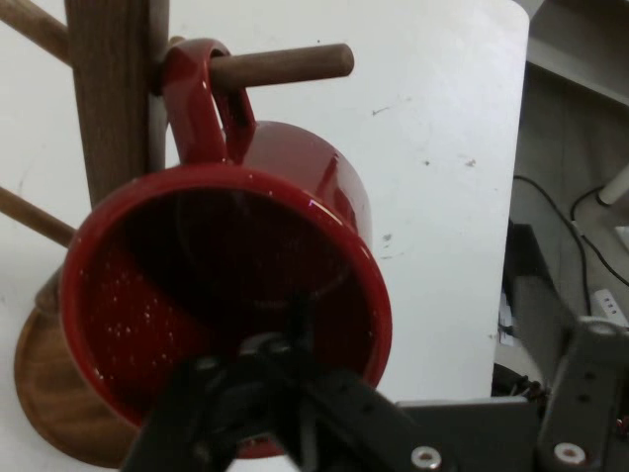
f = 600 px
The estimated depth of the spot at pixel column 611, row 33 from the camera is 1276 millimetres.
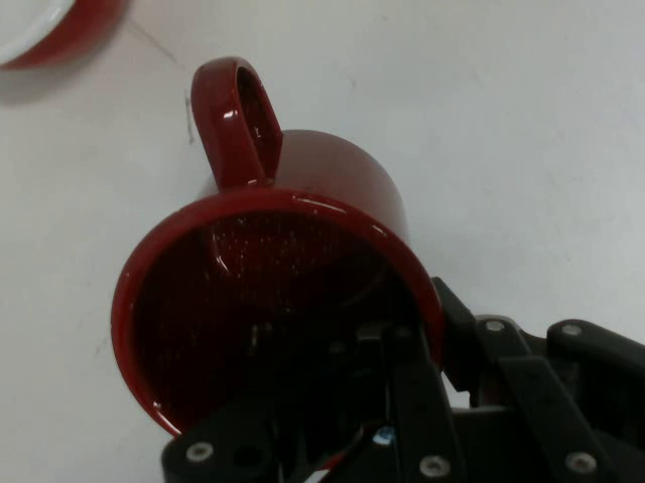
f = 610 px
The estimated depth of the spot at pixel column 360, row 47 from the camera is 307 millimetres.
